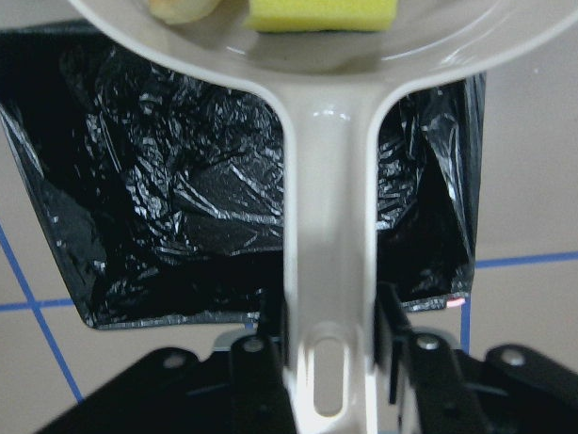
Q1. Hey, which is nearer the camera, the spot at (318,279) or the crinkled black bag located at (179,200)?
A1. spot at (318,279)

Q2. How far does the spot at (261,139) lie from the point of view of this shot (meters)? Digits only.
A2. 0.33

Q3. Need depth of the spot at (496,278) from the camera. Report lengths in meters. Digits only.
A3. 0.44

